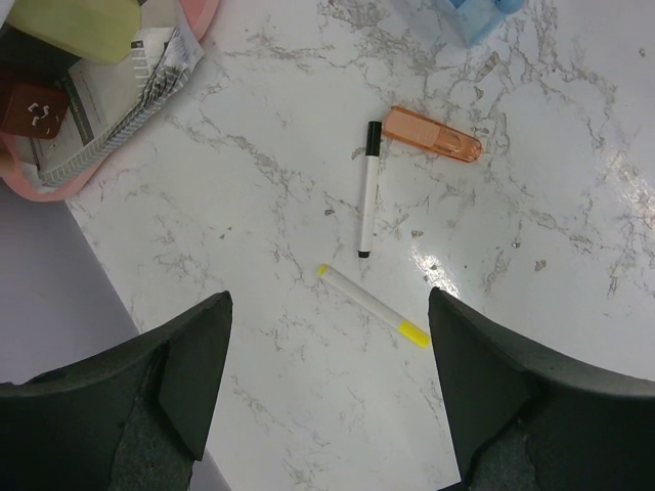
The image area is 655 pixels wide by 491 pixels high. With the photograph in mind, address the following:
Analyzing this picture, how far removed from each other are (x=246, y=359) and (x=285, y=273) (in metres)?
0.11

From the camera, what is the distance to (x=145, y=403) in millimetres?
81

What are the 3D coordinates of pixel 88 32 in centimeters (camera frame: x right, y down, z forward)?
(-22.3, -19.6, 36.1)

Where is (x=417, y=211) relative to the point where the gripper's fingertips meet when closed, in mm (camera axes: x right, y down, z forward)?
(76, -50, 208)

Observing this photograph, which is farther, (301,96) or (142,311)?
(142,311)

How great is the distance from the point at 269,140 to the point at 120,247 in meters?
0.24

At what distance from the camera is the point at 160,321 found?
47.5 centimetres

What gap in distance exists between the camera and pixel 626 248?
30.6cm

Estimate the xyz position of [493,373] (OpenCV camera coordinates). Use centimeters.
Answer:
(3.5, 2.8, 8.7)

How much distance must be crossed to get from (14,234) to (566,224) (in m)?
0.60

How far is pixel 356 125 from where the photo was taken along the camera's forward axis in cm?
36.7

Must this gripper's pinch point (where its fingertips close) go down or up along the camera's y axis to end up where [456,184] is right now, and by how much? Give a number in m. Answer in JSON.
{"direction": "up", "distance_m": 0.072}

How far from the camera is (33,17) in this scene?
323 mm

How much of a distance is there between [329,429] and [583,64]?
0.40 metres

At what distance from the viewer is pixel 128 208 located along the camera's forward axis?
0.47 meters

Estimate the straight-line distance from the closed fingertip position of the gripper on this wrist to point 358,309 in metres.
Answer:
0.24

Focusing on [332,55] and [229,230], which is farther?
[229,230]

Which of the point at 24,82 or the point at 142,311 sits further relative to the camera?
the point at 142,311

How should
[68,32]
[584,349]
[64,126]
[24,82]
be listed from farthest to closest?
1. [64,126]
2. [24,82]
3. [68,32]
4. [584,349]

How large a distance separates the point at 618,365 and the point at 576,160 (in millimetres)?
167

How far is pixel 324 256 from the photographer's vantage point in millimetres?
393

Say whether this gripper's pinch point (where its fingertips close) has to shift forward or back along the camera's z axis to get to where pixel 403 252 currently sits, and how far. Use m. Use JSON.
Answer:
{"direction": "forward", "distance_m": 0.217}

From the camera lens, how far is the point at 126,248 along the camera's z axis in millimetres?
480

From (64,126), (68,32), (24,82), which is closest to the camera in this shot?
(68,32)

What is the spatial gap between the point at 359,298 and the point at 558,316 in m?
0.17

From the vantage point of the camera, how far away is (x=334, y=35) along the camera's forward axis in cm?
36.5

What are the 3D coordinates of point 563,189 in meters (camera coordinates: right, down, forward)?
(0.183, -0.045, 0.316)
